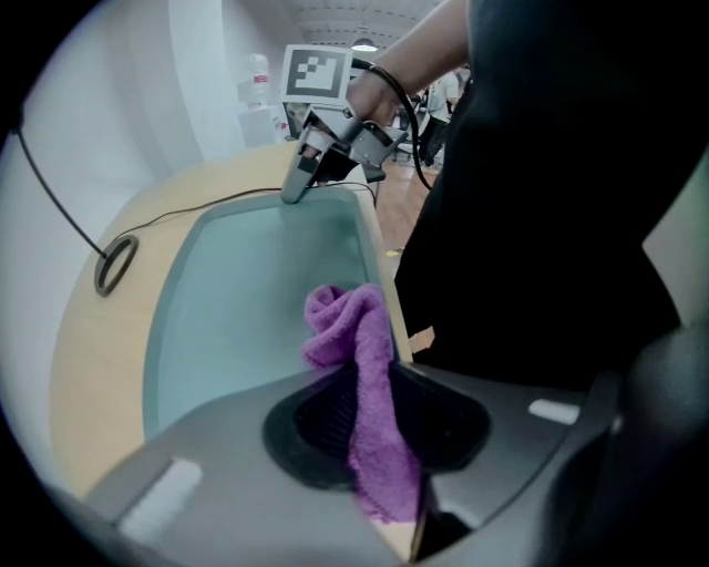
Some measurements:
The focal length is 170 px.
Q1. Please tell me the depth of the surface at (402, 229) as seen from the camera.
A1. The camera is 51.9 inches from the surface at (402, 229).

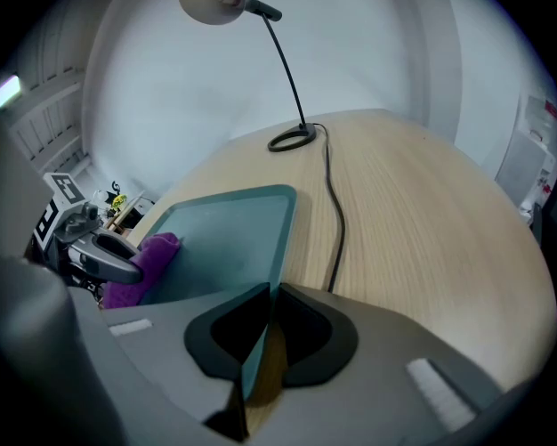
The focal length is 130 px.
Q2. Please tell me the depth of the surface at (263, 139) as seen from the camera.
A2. The camera is 19.5 inches from the surface at (263, 139).

